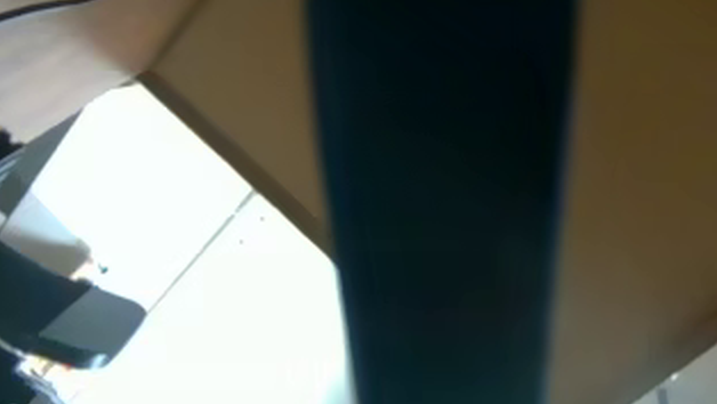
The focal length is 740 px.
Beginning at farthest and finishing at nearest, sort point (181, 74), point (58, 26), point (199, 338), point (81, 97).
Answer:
point (199, 338)
point (181, 74)
point (81, 97)
point (58, 26)

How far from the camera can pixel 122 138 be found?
9.035ft

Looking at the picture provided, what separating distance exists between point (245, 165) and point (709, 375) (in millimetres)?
2317

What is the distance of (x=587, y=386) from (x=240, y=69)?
2.135 feet

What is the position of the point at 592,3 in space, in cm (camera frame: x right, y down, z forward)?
(27.2, -23.2, 82.7)

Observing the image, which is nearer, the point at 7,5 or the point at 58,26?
the point at 7,5

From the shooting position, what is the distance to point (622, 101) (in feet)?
2.831

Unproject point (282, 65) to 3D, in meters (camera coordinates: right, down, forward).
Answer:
(-0.093, -0.177, 0.991)

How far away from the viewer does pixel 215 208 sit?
2771mm

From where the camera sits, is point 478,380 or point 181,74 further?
point 181,74

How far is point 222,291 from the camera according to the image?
9.510ft

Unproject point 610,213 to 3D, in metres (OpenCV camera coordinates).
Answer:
(0.327, 0.015, 0.925)

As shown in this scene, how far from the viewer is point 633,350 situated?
99.6cm

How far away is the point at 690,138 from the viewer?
2.822 feet

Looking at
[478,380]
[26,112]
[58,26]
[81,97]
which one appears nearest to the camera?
[478,380]

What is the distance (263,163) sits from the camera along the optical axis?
1.053 m

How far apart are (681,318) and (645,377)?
108mm

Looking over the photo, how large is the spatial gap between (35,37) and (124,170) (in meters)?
2.295

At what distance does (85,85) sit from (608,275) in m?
0.659

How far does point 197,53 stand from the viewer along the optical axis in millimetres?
1018

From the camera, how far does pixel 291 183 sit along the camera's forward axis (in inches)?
41.49

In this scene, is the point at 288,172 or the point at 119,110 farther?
the point at 119,110

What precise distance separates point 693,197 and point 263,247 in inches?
80.62
